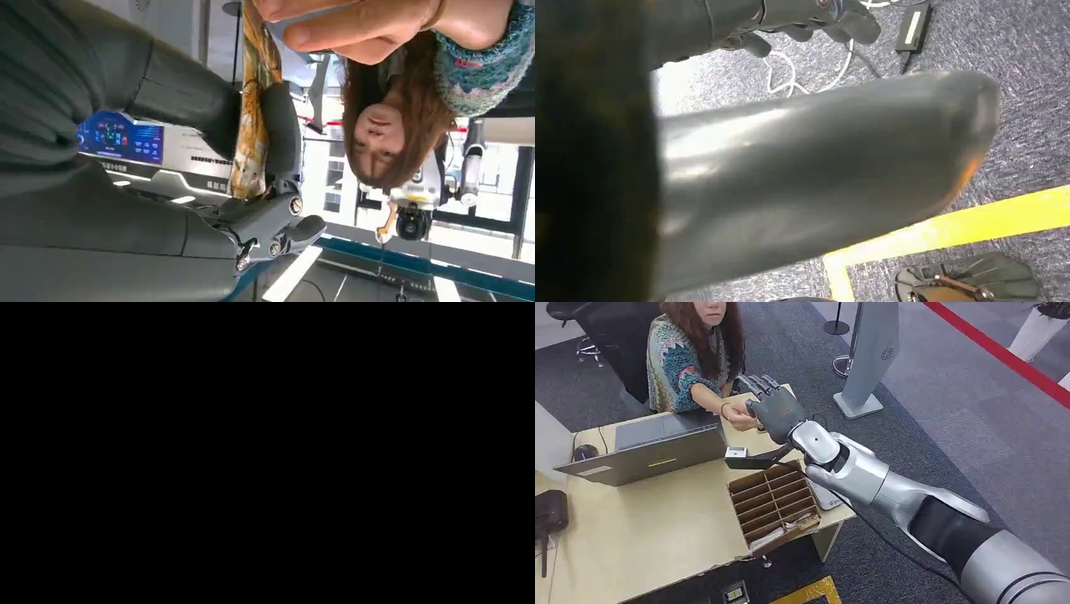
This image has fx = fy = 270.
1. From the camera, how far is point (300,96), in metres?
5.39 m.
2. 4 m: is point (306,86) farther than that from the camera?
Yes.
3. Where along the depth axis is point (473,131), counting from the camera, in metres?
1.50 m.
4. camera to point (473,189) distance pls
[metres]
1.46 m.
